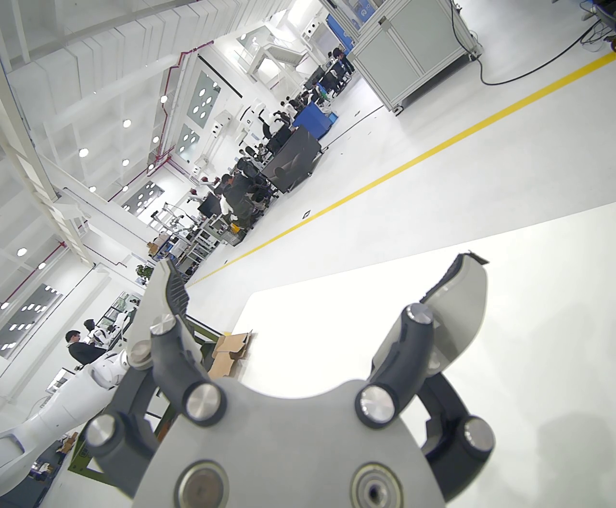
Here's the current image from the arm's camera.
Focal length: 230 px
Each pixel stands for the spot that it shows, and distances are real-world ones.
The distance of the spot at column 215, row 231 from the spot at column 424, row 439 is about 451 centimeters.
The distance from the camera to the spot at column 513, row 81 is 130 centimeters.
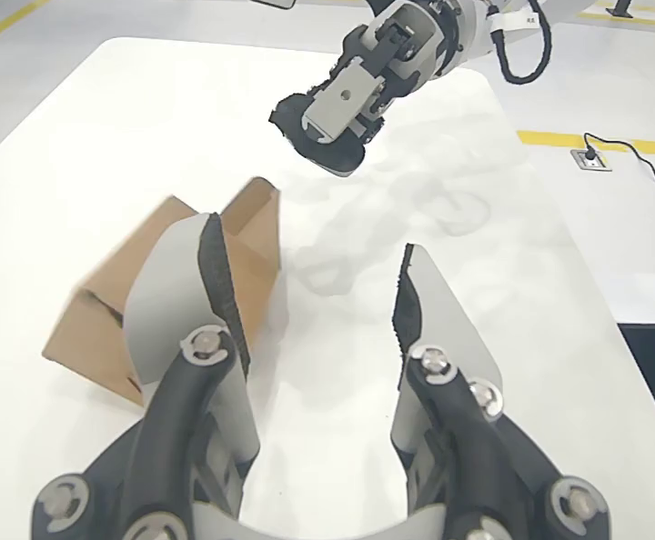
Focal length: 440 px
The distance of the spot at column 31, row 155 from the spot at column 642, row 36 is about 336 centimeters.
The distance from the camera to the spot at column 147, row 22 is 235 centimeters.
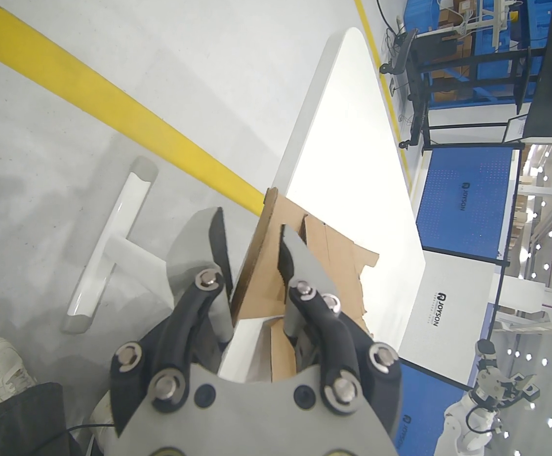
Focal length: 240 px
The distance of the spot at column 377, row 377 from the spot at column 215, row 218 is about 10 centimeters.
The distance from the camera to the spot at column 260, row 315 is 14 centimeters.
